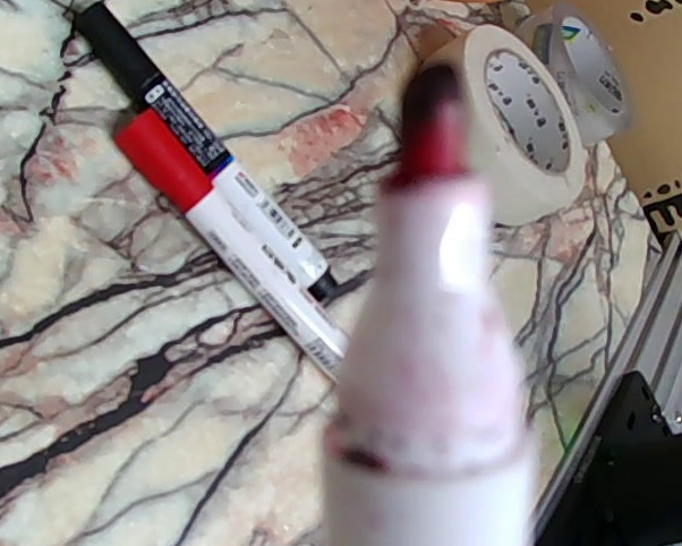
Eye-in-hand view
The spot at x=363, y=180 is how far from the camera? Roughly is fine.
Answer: 35cm
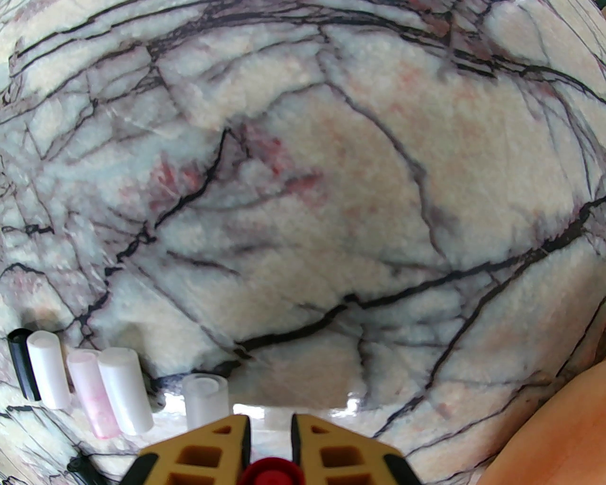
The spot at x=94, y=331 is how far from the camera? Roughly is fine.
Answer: 10cm
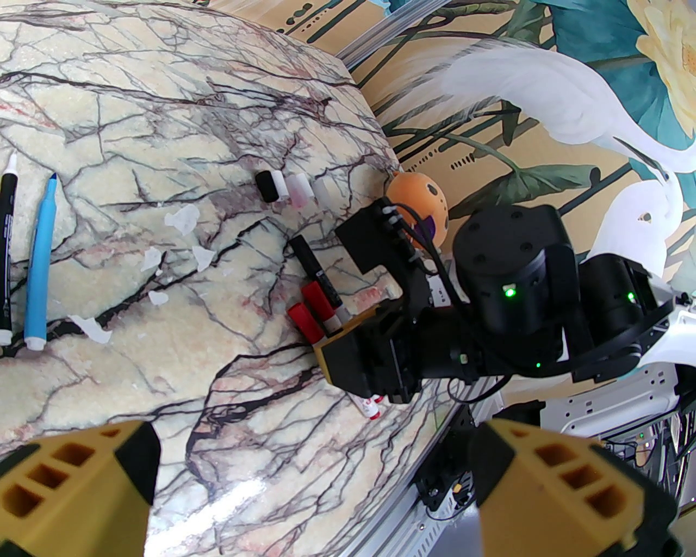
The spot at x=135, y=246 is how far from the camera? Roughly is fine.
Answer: 24cm
